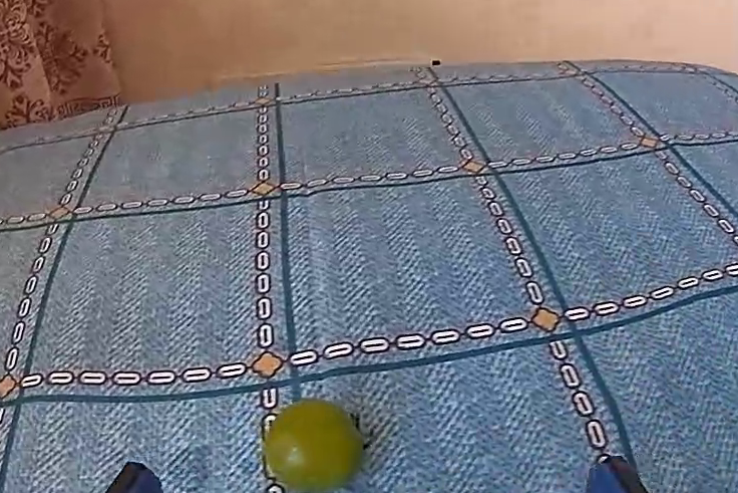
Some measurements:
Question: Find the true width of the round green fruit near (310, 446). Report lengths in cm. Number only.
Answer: 3.5

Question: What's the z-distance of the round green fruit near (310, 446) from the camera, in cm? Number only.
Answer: 20.8

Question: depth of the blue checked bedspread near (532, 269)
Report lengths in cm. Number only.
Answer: 29.8

